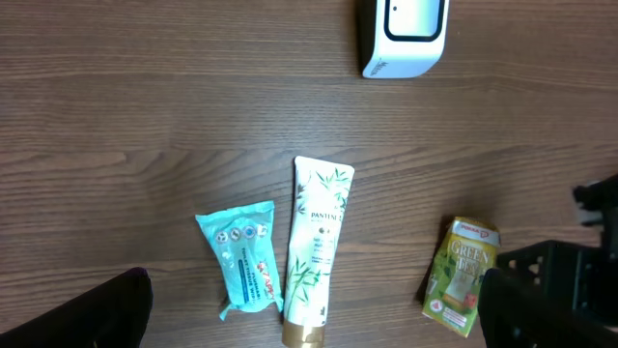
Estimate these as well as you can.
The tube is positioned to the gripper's right.
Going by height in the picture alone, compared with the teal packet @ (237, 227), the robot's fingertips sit lower.
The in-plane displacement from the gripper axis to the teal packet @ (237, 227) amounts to 8.0 cm to the left and 13.1 cm down.
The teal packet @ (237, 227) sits 26.2 cm from the gripper's fingertips.
